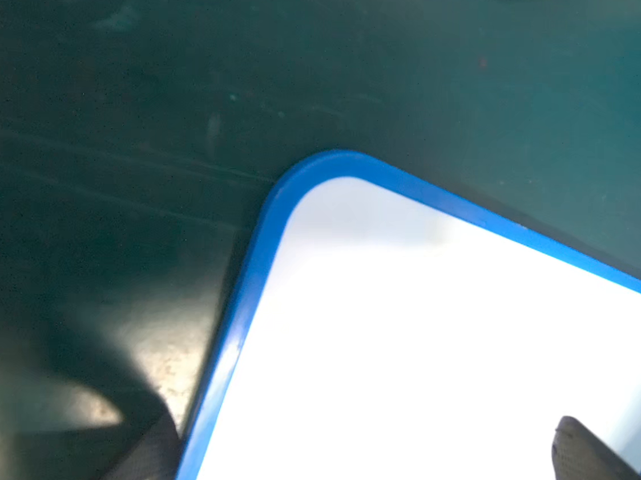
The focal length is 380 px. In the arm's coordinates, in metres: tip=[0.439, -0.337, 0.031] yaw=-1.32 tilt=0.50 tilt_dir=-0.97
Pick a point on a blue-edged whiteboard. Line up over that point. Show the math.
Blue-edged whiteboard: pixel (420, 330)
Where the gripper would land: (334, 363)
Gap right in the image ≈ 0.029 m
Gap up in the image ≈ 0.002 m
Image right, in the arm's axes = (cos(yaw), sin(yaw)) = (cos(-1.32), sin(-1.32)) = (0.248, -0.969)
Image up, in the arm's axes = (-sin(yaw), cos(yaw)) = (0.969, 0.248)
Move = gap right × image right + gap up × image up = 0.029 × (0.248, -0.969) + 0.002 × (0.969, 0.248) = (0.009, -0.028) m
New position = tip + move = (0.439, -0.337) + (0.009, -0.028) = (0.448, -0.365) m
Distance to move = √(0.009² + (-0.028)²) = 0.029 m
Already lined up (within 0.02 m)? 0.029 ≥ 0.02, so no
